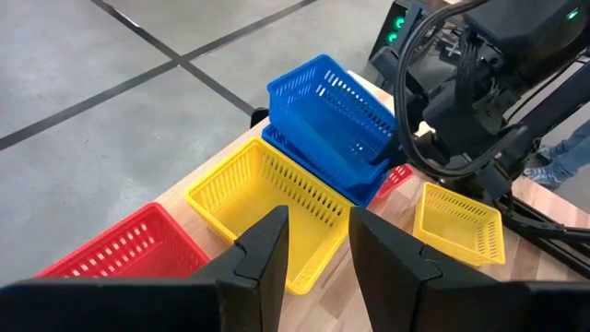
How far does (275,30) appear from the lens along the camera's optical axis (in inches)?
95.97

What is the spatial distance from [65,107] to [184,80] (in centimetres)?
65.6

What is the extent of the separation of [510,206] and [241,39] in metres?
2.168

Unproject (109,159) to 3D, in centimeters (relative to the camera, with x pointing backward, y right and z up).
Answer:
(-146.8, -93.1, 4.9)

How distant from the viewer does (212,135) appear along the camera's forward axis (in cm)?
166.8

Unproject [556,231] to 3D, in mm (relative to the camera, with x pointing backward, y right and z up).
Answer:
(-568, 499, -121)

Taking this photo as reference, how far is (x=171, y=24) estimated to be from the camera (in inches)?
87.76

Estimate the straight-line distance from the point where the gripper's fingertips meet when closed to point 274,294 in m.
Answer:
0.041

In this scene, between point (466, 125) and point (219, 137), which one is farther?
point (219, 137)

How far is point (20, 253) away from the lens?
1149 mm

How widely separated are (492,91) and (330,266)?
35.2cm

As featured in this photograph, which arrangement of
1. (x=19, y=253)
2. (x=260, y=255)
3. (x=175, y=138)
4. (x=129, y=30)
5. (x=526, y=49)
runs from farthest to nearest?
(x=129, y=30) > (x=175, y=138) > (x=19, y=253) > (x=526, y=49) > (x=260, y=255)

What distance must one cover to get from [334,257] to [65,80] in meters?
1.975

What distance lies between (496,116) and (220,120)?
5.283 feet

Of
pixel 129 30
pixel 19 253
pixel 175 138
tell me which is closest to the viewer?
pixel 19 253

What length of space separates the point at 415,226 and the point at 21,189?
1.622 m

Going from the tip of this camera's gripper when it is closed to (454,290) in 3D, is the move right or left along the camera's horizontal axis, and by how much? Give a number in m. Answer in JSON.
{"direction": "right", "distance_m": 0.016}

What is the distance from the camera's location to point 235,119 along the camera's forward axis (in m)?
1.774

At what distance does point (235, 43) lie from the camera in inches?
87.99

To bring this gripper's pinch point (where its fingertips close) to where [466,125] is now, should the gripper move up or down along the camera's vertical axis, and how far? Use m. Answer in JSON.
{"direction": "up", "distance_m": 0.061}

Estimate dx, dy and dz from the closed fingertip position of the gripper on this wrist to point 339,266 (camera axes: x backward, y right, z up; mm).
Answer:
(-397, 62, -146)

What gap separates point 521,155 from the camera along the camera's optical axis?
54.2 cm

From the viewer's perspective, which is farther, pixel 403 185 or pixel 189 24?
pixel 189 24

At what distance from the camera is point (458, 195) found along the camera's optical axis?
567 mm

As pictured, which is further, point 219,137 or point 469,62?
point 219,137

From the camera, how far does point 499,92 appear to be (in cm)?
28.2

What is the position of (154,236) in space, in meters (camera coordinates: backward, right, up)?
(-0.311, -0.150, -0.071)
